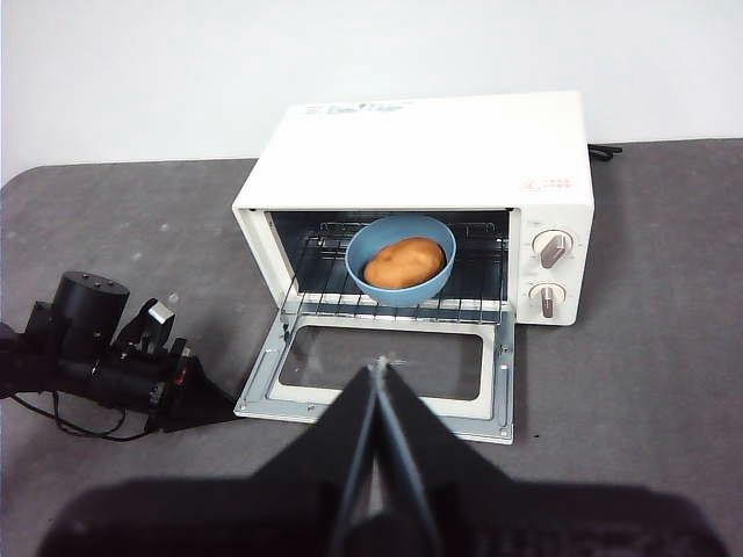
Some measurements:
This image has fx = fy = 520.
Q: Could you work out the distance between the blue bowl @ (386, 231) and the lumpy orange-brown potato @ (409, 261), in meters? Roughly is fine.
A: 0.06 meters
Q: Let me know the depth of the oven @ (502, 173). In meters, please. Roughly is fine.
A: 0.52 meters
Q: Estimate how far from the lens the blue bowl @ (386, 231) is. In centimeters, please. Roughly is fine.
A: 59 centimeters
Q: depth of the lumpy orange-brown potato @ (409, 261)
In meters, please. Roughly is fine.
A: 0.55 meters
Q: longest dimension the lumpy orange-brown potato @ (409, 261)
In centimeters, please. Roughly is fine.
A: 9 centimeters
